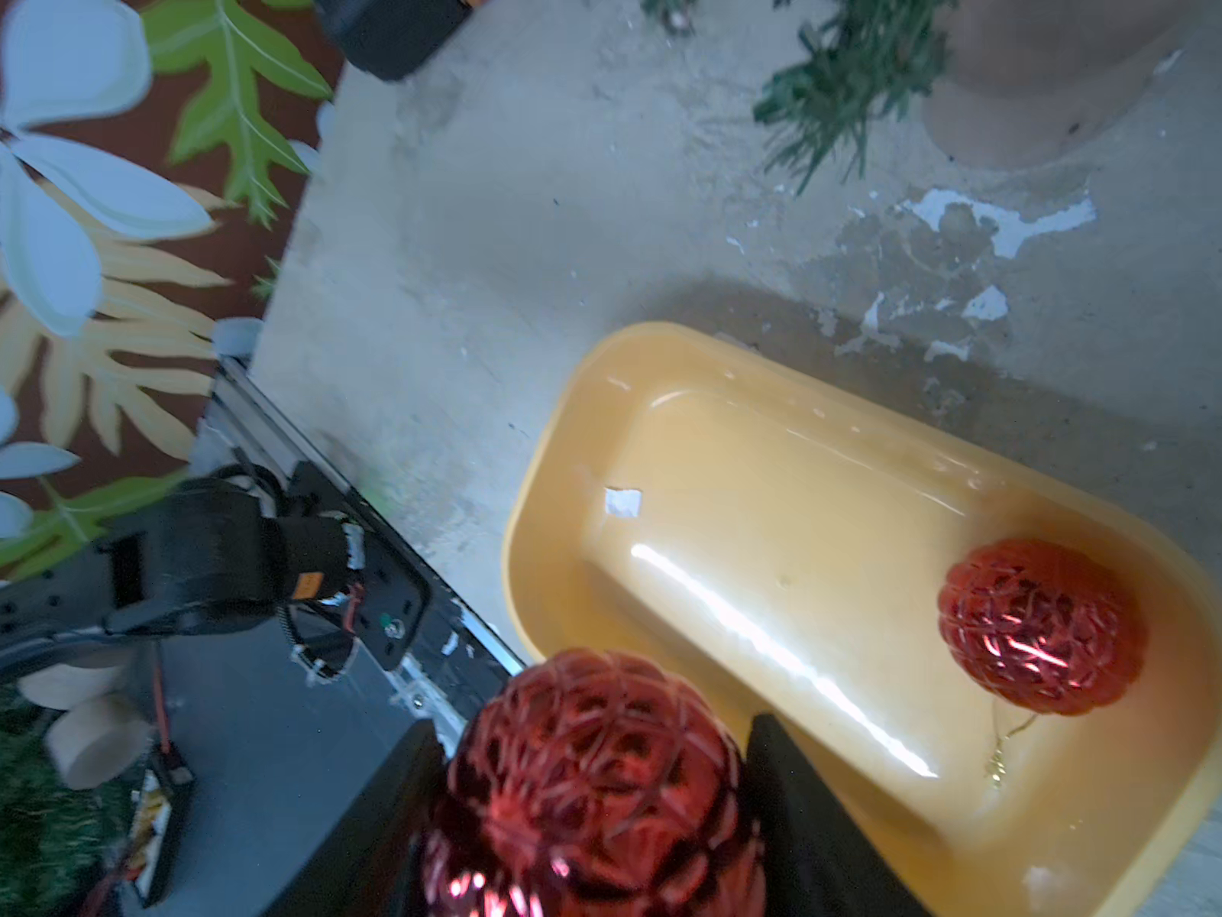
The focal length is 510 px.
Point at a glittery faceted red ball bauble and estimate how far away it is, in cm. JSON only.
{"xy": [588, 816], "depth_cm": 6.8}
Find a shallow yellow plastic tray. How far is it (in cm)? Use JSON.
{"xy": [813, 510], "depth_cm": 24.9}
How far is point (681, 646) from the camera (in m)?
0.279
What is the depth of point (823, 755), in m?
0.241
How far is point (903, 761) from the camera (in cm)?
22.5
